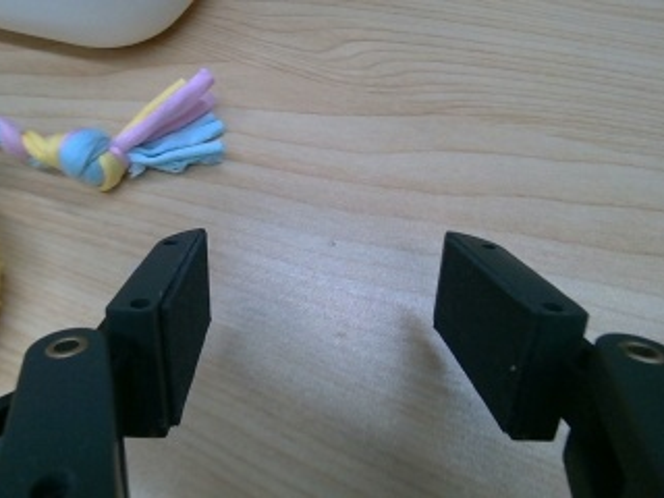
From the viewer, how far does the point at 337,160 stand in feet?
0.465

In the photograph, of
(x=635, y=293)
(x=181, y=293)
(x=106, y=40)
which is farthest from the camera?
(x=106, y=40)

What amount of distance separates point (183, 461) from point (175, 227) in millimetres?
62

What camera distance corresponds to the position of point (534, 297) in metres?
0.074

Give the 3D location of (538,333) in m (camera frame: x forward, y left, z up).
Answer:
(0.070, -0.031, -0.013)

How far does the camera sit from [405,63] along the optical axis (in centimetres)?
16.5

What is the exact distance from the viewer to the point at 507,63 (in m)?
0.168

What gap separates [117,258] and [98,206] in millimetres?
20

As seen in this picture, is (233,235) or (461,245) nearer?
(461,245)

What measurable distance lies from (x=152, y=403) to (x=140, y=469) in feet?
0.131

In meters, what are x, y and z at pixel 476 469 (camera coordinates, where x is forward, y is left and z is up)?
(0.102, -0.031, -0.048)

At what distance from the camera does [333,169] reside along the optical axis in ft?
0.459

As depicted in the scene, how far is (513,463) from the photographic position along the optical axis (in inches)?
4.05

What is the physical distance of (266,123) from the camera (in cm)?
14.8

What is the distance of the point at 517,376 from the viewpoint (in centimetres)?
7.4

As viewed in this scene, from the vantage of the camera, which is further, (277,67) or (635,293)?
(277,67)

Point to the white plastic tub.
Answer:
(86, 15)

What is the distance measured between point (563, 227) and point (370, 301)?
0.200ft
